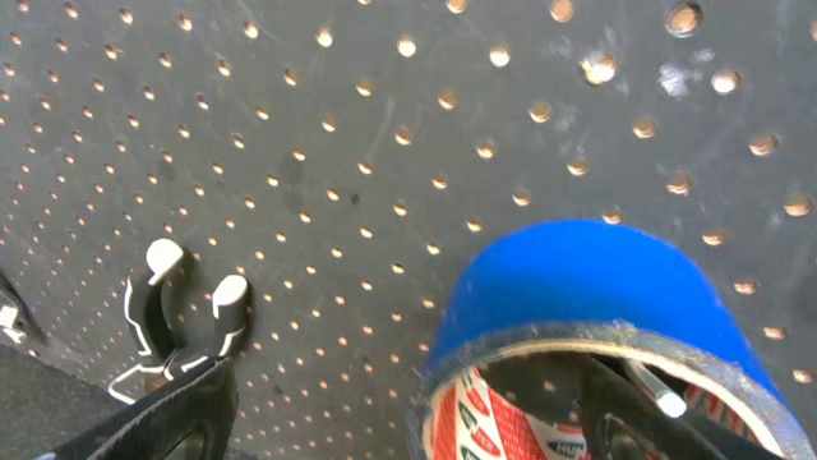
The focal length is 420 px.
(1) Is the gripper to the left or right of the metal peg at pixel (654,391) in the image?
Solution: Left.
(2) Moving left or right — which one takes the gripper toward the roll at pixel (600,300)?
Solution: Right.
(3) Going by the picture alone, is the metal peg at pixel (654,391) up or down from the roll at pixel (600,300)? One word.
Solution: Down.
